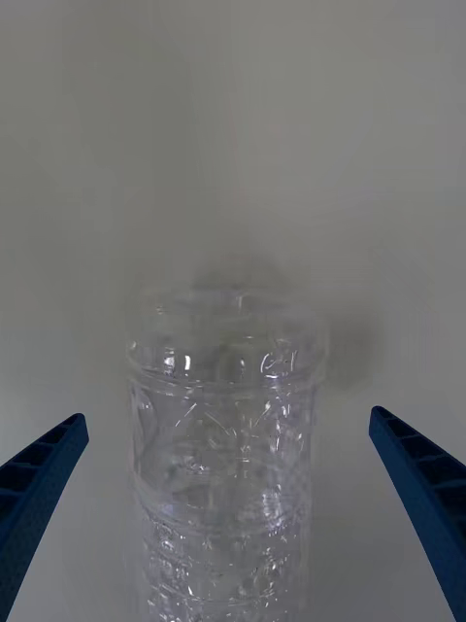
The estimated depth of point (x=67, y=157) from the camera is 14 cm.
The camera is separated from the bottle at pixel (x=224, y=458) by 15 cm.
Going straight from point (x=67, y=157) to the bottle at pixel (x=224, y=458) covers 13 cm.
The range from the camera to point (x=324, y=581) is 17 cm.
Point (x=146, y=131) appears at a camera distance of 14 cm.
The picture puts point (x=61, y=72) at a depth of 13 cm.
